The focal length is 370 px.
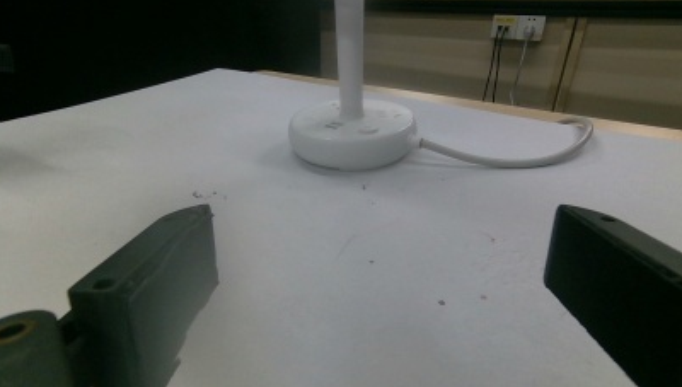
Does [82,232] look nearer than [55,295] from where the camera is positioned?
No

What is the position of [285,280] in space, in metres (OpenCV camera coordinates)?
(-0.030, 0.048, 0.205)

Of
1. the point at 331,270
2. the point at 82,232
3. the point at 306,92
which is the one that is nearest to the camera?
the point at 331,270

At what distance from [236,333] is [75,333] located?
12.4 centimetres

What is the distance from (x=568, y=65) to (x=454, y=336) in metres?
1.417

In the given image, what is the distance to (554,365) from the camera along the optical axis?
154mm

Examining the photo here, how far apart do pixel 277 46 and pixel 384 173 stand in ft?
3.912

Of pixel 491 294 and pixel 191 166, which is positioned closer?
pixel 491 294

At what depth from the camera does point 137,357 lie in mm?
61

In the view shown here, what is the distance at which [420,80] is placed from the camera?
1580 mm

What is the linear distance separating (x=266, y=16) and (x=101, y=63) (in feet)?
1.934

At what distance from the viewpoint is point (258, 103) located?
49.4 cm

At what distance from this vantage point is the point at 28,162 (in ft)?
1.168

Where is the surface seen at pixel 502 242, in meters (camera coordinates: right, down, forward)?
(0.098, 0.030, 0.224)

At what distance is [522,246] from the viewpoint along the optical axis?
0.220 metres

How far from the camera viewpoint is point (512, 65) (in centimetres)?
136.0

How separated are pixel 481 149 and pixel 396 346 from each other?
0.766 feet

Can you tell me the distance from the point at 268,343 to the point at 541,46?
4.787 ft

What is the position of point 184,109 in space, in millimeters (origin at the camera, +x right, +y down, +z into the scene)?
(-202, -108, 482)

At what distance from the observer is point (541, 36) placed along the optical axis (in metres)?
1.264

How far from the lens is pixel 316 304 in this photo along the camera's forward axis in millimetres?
189

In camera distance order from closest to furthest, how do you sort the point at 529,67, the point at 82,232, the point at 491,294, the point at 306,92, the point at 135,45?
the point at 491,294 < the point at 82,232 < the point at 306,92 < the point at 135,45 < the point at 529,67

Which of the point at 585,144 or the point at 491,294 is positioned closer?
the point at 491,294
